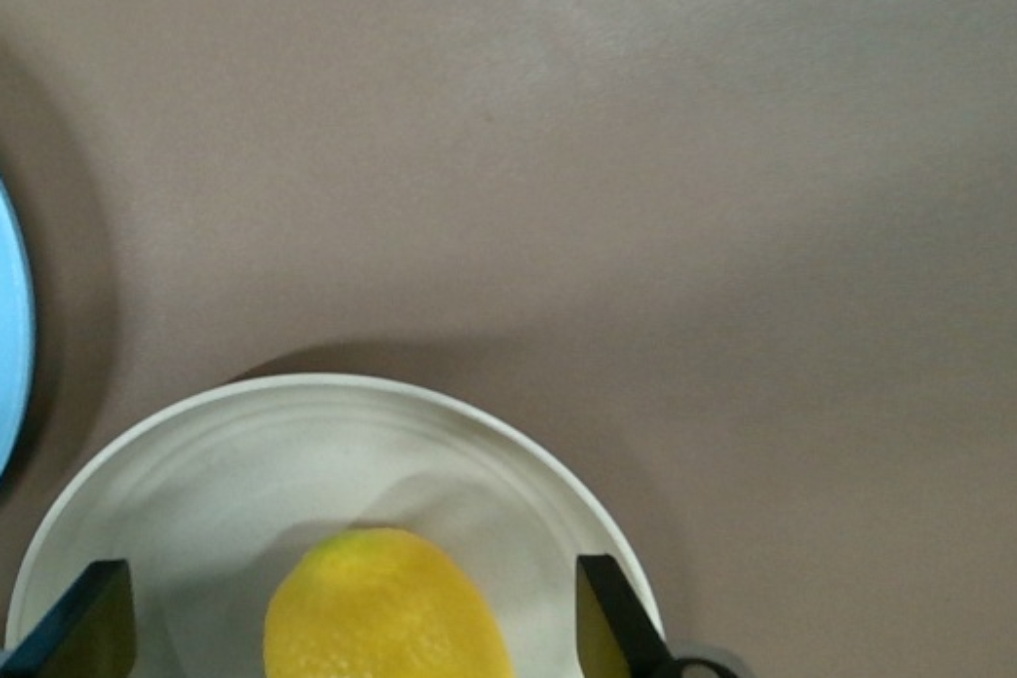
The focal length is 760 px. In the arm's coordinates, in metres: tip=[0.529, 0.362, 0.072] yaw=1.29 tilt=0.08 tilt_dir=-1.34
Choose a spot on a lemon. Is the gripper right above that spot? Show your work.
Lemon: pixel (386, 659)
Where the gripper would land: (381, 468)
Offset right in the image ~ 0.006 m
Offset up in the image ~ -0.026 m
Image right, in the arm's axes = (cos(yaw), sin(yaw)) = (cos(1.29), sin(1.29)) = (0.277, 0.961)
Image up, in the arm's axes = (-sin(yaw), cos(yaw)) = (-0.961, 0.277)
Move = offset right * image right + offset up * image up = 0.006 * (0.277, 0.961) + (-0.026) * (-0.961, 0.277) = (0.027, -0.001) m
Target = tip + move = (0.529, 0.362) + (0.027, -0.001) = (0.556, 0.361) m
Length of the move = sqrt(0.027**2 + (-0.001)**2) = 0.027 m
Lined up (within 0.02 m)? 0.027 >= 0.02, so no
